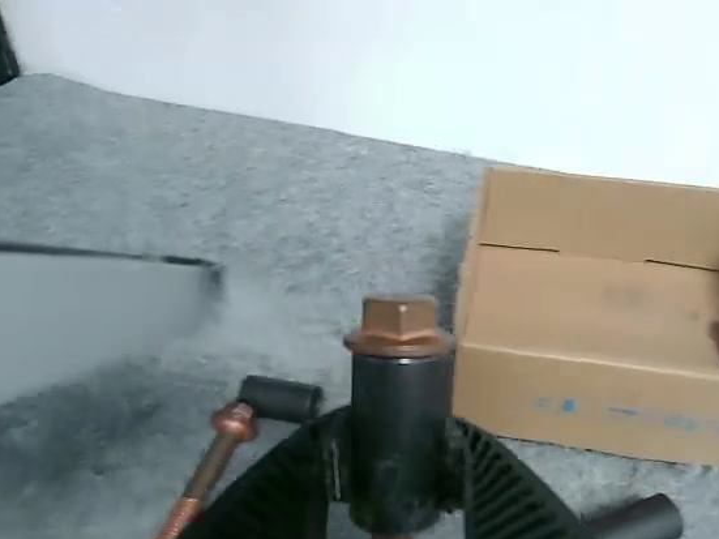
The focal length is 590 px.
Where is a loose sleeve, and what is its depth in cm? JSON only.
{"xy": [281, 396], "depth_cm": 25.5}
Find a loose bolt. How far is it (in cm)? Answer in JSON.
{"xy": [204, 475], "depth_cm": 23.1}
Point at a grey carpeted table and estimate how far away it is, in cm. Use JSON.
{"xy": [256, 235], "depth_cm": 38.5}
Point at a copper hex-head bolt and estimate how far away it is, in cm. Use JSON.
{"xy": [402, 324], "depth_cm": 10.1}
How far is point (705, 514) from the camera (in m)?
0.226
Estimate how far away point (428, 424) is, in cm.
10.6
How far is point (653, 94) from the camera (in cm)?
40.2
